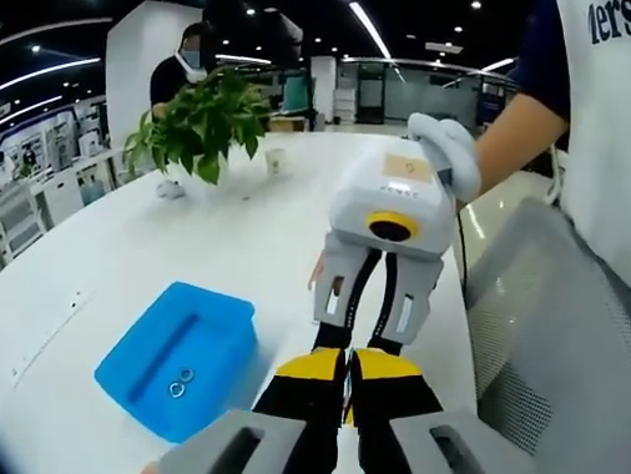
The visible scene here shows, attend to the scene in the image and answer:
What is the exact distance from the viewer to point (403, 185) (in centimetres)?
12.1

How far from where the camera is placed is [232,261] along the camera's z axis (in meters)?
0.424

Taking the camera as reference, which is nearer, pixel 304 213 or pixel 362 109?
pixel 304 213

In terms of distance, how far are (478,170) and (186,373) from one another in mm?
320

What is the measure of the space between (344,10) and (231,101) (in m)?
4.270

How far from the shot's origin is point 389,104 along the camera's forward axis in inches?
206.44

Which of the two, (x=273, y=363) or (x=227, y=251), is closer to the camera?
(x=273, y=363)

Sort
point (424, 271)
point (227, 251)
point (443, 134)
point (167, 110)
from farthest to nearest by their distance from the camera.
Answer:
1. point (167, 110)
2. point (227, 251)
3. point (424, 271)
4. point (443, 134)

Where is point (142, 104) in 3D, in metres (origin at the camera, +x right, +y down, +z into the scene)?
(-2.168, -1.569, 2.384)

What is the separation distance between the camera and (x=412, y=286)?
0.167m

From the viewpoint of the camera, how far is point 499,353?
226 mm

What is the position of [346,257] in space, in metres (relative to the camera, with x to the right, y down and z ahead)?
(0.021, 0.014, 0.182)

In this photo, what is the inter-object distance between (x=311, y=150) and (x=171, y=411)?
1.130 metres

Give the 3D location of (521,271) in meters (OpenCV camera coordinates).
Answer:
(0.248, 0.045, 0.244)

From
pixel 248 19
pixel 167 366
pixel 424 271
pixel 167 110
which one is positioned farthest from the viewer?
pixel 248 19

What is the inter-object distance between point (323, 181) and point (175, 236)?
43.9 cm

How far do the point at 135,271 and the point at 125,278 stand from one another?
2.6 centimetres

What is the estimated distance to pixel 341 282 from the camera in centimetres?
18.2

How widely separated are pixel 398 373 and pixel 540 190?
14.892 ft

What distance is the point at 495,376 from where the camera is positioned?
0.695 ft

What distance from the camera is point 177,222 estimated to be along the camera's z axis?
1.833 ft

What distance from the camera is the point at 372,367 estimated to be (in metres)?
0.091

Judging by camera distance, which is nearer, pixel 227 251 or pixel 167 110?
pixel 227 251
